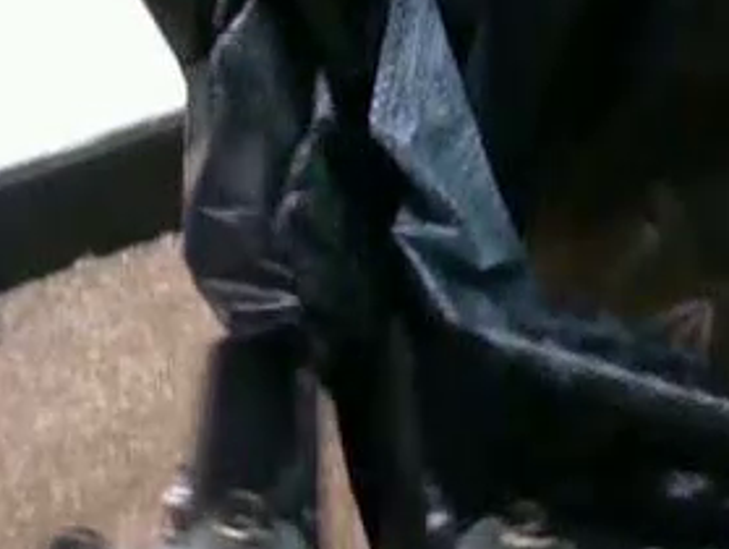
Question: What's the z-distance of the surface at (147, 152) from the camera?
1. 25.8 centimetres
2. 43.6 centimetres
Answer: 2. 43.6 centimetres

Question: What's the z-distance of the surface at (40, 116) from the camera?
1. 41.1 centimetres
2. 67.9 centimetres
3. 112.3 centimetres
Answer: 1. 41.1 centimetres

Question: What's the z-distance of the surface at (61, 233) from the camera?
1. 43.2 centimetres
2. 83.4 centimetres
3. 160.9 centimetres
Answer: 1. 43.2 centimetres

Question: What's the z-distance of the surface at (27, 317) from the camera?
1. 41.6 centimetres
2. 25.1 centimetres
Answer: 1. 41.6 centimetres

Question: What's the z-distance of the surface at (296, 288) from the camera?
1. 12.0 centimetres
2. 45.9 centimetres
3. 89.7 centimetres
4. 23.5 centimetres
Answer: 1. 12.0 centimetres

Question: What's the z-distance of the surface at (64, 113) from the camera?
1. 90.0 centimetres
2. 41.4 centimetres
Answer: 2. 41.4 centimetres

